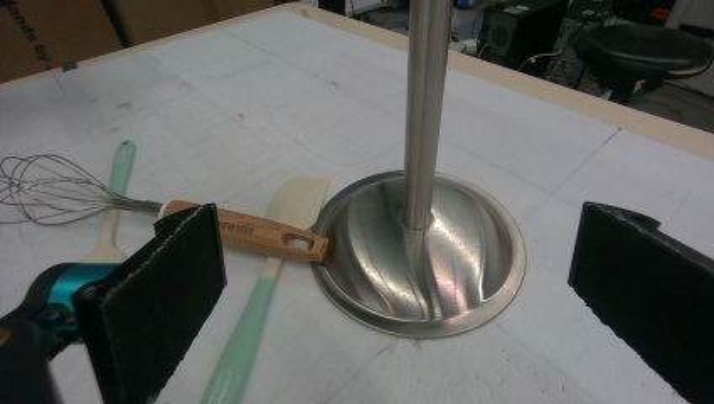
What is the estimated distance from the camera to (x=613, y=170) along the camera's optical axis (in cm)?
29.8

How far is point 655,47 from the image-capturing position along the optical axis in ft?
3.049

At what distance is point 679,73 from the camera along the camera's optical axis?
0.877 m

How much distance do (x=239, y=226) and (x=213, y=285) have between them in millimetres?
163

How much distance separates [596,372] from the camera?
0.186 metres

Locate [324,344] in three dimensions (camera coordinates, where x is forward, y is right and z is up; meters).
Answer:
(0.206, -0.019, -0.081)

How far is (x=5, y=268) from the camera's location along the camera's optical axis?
26.0 centimetres

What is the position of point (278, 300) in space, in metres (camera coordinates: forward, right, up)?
(0.229, -0.049, -0.062)

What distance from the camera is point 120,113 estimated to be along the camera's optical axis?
42.1cm

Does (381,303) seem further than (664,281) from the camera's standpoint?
Yes

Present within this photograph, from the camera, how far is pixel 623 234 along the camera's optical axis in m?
0.073

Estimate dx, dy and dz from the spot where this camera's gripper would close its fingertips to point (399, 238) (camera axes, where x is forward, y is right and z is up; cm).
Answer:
(14.1, 2.0, -1.9)

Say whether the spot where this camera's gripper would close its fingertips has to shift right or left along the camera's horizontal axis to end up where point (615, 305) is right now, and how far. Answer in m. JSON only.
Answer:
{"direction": "right", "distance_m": 0.045}

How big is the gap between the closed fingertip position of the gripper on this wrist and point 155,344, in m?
0.068

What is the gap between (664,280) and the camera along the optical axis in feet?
0.212

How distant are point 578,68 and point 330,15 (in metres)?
1.261

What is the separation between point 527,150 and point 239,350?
28.0cm

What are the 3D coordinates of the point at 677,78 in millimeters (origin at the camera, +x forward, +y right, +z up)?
(885, 780, 299)

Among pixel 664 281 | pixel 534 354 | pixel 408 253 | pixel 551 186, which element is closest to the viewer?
pixel 664 281

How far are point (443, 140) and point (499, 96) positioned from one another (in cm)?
10.8

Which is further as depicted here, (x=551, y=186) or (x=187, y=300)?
(x=551, y=186)

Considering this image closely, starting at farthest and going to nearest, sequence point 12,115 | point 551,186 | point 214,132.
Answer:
point 12,115, point 214,132, point 551,186

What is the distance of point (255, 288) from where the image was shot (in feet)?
0.763

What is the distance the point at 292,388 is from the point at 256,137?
9.79 inches

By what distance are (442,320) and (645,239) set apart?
0.152 m

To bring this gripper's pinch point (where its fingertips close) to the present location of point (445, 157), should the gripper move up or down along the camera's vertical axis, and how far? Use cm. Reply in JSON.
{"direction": "up", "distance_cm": 4.5}

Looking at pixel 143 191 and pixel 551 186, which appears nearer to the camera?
pixel 551 186
